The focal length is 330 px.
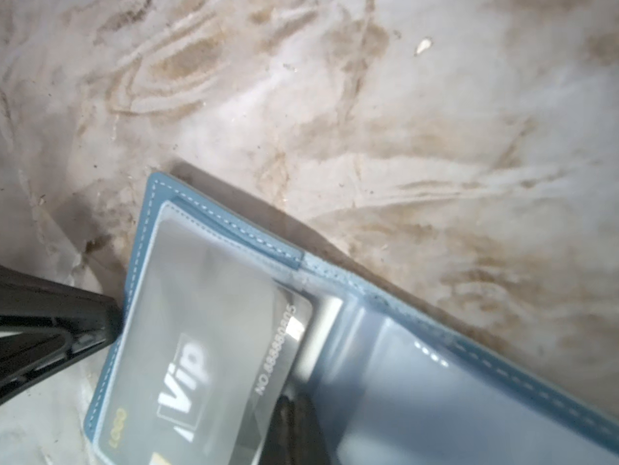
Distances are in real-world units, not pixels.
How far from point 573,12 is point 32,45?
18.5cm

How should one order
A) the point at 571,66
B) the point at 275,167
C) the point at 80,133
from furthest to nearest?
1. the point at 80,133
2. the point at 275,167
3. the point at 571,66

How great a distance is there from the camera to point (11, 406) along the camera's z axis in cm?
15.0

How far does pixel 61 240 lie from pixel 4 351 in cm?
4.2

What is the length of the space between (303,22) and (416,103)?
39mm

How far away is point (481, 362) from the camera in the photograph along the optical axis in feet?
0.271

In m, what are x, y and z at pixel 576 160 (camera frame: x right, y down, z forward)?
(0.059, -0.015, 0.075)

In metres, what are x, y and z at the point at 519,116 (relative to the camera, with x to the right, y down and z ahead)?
(0.048, -0.025, 0.078)

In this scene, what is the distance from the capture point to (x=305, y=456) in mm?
71

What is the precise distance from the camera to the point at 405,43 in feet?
0.278

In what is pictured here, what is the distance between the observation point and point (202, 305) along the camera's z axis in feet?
0.325

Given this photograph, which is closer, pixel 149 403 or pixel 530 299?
pixel 530 299

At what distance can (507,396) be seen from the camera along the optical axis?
0.081m

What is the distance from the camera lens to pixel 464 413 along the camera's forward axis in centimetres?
8.3

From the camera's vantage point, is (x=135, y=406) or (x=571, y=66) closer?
(x=571, y=66)

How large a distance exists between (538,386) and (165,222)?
0.108 meters

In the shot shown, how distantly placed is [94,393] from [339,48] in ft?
0.466

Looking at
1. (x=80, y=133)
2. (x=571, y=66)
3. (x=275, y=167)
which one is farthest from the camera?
(x=80, y=133)

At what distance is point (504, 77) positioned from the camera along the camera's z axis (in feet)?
0.257

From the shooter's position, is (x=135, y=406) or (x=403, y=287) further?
(x=135, y=406)

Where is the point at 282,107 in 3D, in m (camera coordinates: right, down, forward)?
(-0.008, -0.034, 0.097)

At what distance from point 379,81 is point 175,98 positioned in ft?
0.223

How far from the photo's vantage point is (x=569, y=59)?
74 millimetres
